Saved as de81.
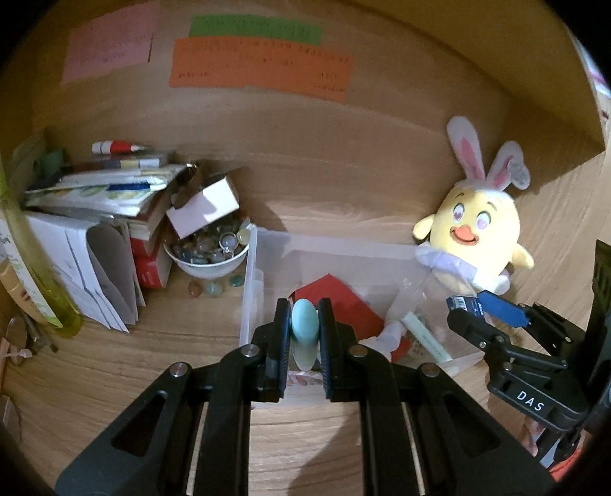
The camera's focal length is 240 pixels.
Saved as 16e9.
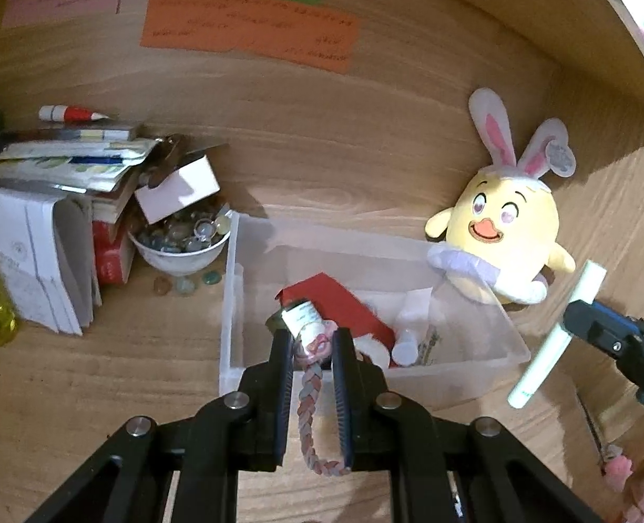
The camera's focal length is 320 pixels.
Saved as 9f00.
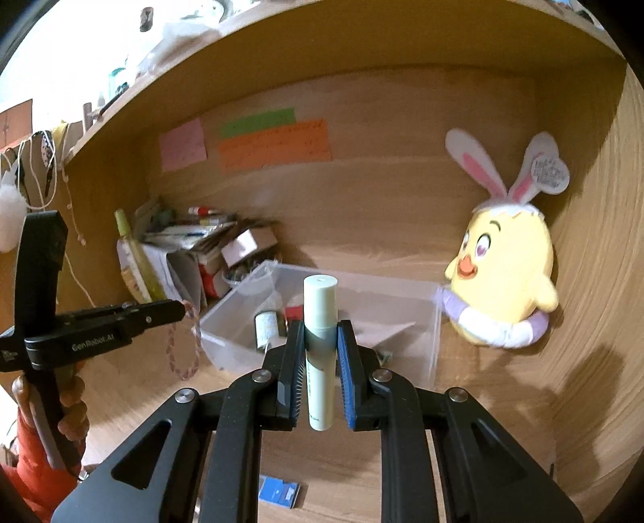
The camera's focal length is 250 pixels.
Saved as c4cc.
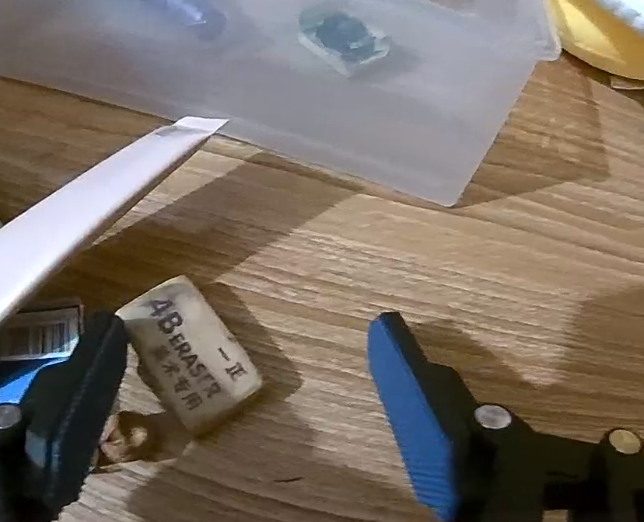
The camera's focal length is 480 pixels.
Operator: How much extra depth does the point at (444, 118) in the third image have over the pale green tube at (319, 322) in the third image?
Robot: Approx. 147mm.
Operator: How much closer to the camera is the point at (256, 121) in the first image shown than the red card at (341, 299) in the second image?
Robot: 60mm.
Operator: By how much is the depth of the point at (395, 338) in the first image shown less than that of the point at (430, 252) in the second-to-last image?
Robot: 181mm.
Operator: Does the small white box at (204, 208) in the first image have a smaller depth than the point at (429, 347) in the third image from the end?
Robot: Yes.
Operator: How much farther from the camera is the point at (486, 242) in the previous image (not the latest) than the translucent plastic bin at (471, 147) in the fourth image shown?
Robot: 81mm.
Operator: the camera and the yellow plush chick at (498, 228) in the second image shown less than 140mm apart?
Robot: No.
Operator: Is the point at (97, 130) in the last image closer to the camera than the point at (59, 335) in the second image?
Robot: Yes.
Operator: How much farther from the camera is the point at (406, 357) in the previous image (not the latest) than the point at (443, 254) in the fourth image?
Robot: 121mm.
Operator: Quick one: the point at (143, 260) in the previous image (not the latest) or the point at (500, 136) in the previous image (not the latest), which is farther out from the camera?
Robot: The point at (143, 260) in the previous image (not the latest).
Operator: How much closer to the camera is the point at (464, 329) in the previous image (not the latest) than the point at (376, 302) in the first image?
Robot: 66mm.
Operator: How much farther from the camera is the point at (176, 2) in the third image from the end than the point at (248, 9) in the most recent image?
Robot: 83mm.
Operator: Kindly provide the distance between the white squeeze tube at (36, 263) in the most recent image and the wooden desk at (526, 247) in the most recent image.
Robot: Approx. 158mm.
